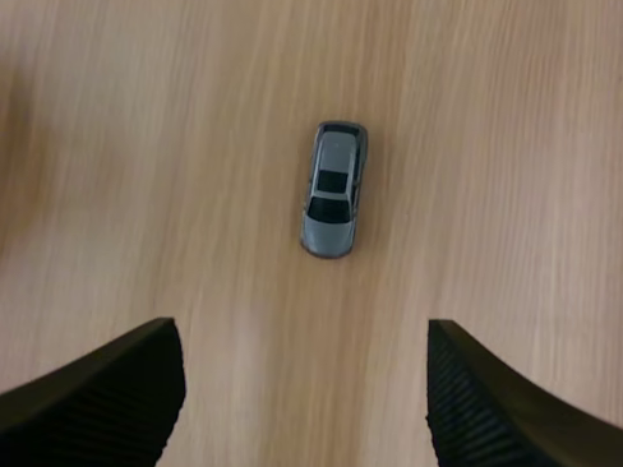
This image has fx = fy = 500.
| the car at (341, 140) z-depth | 24.0 cm. |
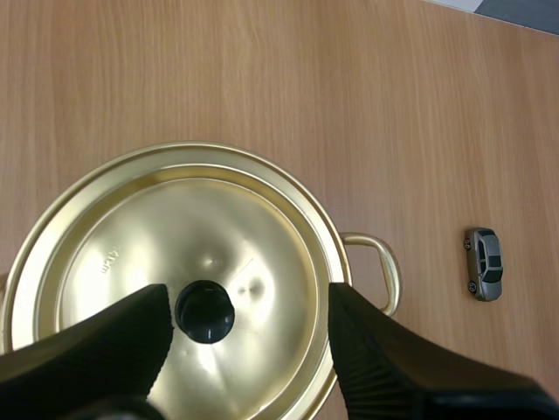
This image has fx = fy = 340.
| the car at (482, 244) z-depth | 30.4 cm. |
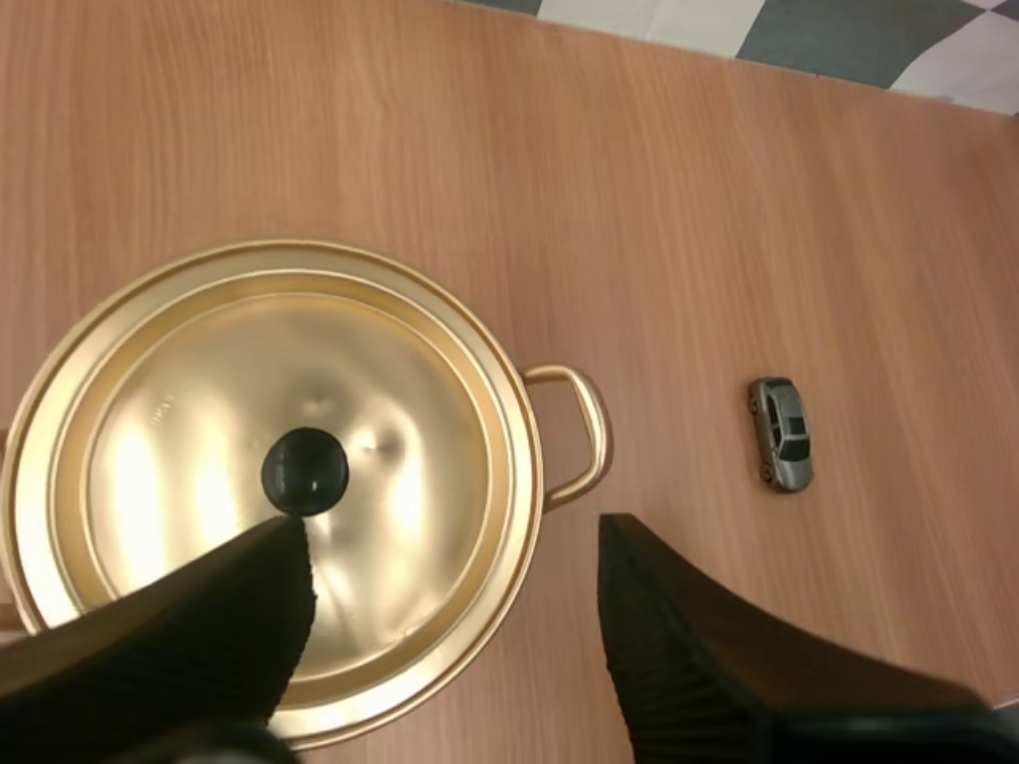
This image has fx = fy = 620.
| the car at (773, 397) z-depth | 34.8 cm. |
